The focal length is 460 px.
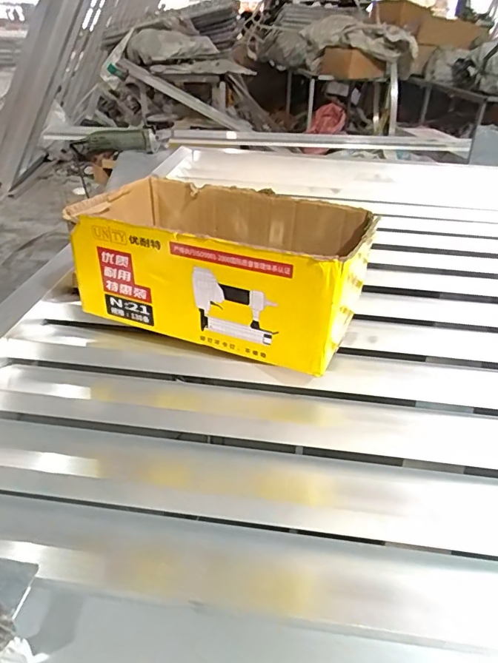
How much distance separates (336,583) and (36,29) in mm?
2832

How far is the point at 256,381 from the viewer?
1.519 ft

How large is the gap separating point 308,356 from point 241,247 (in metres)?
0.12

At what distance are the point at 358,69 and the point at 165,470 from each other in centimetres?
245.6

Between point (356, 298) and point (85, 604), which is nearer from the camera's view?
point (85, 604)

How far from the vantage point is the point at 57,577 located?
28.2 centimetres

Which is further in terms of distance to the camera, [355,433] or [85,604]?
[355,433]

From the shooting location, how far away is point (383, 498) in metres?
0.34

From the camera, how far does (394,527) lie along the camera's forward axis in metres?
0.33

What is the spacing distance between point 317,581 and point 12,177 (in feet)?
9.14

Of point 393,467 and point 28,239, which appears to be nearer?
point 393,467

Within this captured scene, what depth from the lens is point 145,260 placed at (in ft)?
1.46

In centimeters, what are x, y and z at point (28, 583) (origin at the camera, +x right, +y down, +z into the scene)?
(-13.1, 14.9, 27.1)

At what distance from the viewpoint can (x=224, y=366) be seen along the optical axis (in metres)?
0.47

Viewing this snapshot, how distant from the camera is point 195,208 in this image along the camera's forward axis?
56.2cm

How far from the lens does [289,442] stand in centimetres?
39.7

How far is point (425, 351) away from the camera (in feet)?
1.67

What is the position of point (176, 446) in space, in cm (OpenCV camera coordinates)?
(-6.3, 10.1, 40.2)

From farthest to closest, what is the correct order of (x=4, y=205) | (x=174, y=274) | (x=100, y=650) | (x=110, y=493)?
(x=4, y=205) → (x=174, y=274) → (x=110, y=493) → (x=100, y=650)

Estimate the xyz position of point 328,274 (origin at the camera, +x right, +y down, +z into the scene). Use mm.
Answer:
(66, -47, 377)

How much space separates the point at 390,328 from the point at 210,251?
25.0 cm

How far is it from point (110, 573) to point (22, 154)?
2771mm

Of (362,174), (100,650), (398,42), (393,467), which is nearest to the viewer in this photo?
(100,650)
